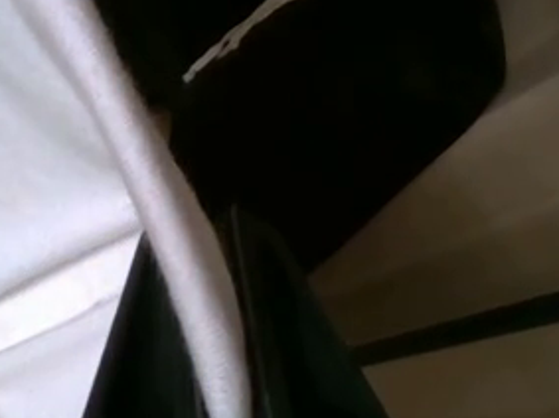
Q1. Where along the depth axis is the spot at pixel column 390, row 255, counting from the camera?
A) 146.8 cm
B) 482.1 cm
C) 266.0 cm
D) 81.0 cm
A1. D

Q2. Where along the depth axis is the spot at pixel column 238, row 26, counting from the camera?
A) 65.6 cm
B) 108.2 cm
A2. A

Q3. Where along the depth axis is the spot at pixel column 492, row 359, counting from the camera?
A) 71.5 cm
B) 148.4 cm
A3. A

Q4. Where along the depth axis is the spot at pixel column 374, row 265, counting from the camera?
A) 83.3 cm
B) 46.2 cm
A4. A

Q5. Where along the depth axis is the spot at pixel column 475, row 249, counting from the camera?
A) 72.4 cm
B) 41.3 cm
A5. A

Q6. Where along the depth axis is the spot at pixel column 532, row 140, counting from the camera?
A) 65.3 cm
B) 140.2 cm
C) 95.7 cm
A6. A

